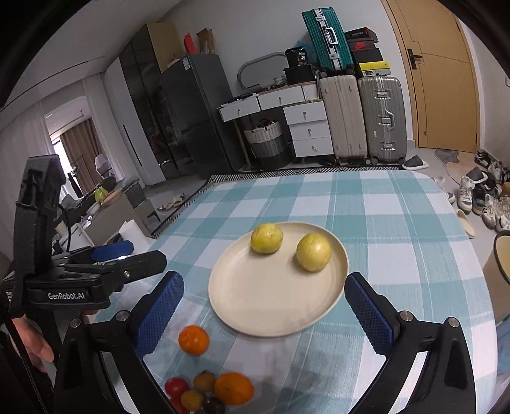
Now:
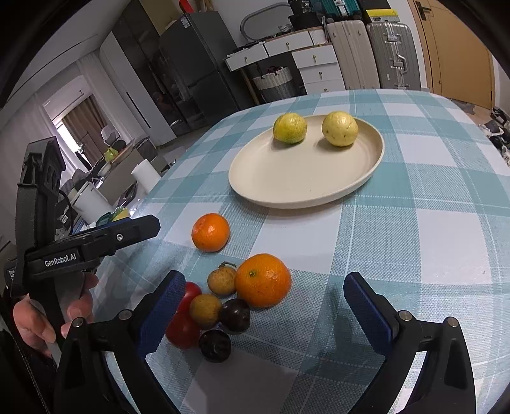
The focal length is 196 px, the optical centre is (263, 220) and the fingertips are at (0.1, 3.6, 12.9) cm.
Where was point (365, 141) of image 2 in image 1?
[334, 259]
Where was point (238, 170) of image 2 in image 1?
[216, 280]
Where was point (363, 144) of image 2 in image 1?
[332, 262]
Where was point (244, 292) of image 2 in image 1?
[220, 397]
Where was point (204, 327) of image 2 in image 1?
[193, 409]
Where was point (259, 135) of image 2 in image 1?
[237, 240]
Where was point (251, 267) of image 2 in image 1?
[224, 384]
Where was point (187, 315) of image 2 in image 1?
[179, 403]
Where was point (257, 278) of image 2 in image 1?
[229, 392]
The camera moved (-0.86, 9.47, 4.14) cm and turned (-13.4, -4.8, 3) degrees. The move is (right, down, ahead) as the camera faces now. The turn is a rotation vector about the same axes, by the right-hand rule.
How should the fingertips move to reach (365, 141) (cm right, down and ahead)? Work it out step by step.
Match in image 1: (334, 259)
Lens distortion: too large to triangulate
Estimated depth ≈ 22.0 cm
Right of the camera ≈ 13.4 cm
Down from the camera ≈ -10.5 cm
Offset = (right, down, depth) - fingertips = (13.4, -10.5, 22.0) - (0.1, 3.6, 12.9) = (13.3, -14.1, 9.1) cm
Between the fingers? no
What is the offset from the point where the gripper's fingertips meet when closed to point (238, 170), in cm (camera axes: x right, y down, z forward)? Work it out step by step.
Match in image 1: (216, 280)
Lens distortion: too large to triangulate
Estimated depth ≈ 26.3 cm
Right of the camera ≈ -3.5 cm
Down from the camera ≈ -6.9 cm
Offset = (right, down, depth) - fingertips = (-3.5, -6.9, 26.3) - (0.1, 3.6, 12.9) = (-3.6, -10.5, 13.4) cm
Between the fingers? no
